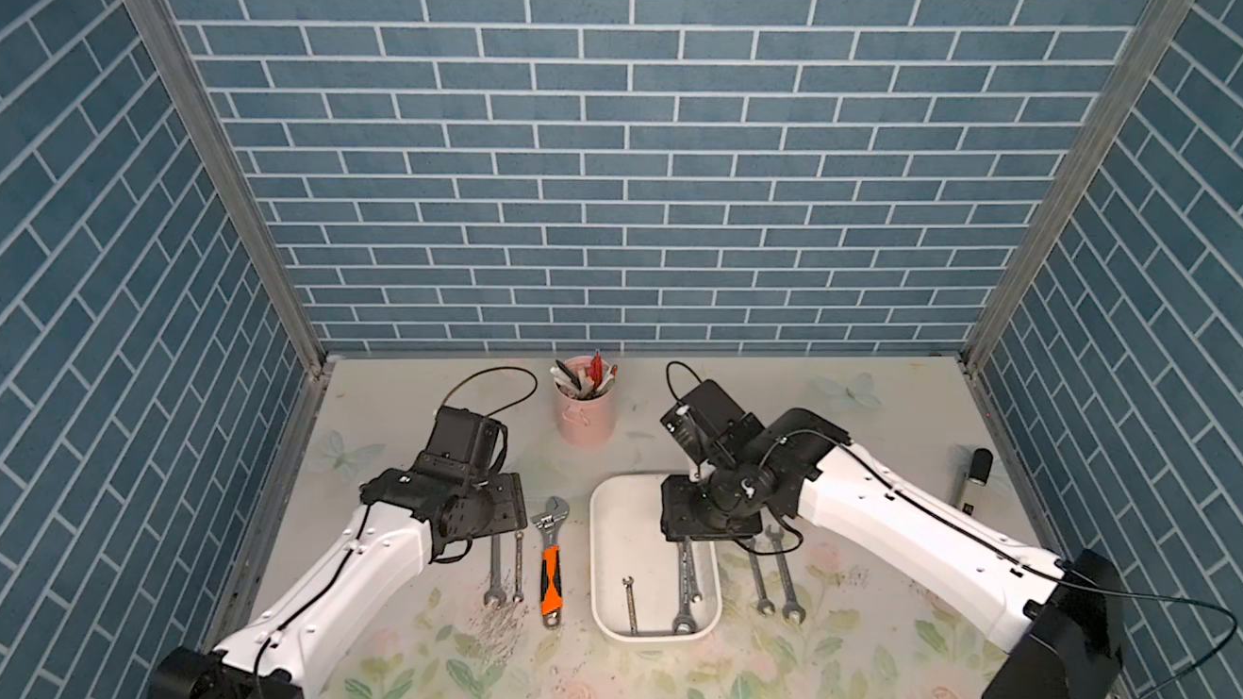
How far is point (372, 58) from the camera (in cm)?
87.5
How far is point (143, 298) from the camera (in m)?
0.824
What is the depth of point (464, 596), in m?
0.942
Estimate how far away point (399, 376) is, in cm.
121.7
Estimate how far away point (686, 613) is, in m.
0.931
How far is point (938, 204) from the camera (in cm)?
103.7
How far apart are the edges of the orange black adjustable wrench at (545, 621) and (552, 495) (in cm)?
18.6
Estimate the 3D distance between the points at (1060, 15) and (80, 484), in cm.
123.5
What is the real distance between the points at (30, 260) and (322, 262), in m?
0.458
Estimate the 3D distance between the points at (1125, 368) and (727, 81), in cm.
64.2
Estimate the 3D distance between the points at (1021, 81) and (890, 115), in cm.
16.5
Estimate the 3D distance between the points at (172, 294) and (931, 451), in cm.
111.1
